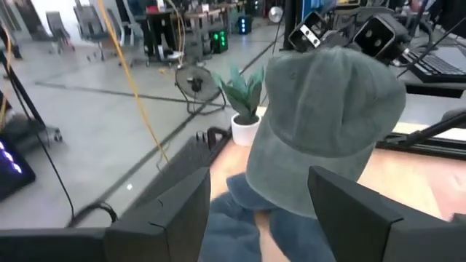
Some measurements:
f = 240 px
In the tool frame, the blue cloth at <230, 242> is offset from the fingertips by 0.019 m to the left, 0.253 m down and 0.213 m forward.
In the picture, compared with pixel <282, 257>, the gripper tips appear higher.
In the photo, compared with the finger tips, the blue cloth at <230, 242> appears lower.
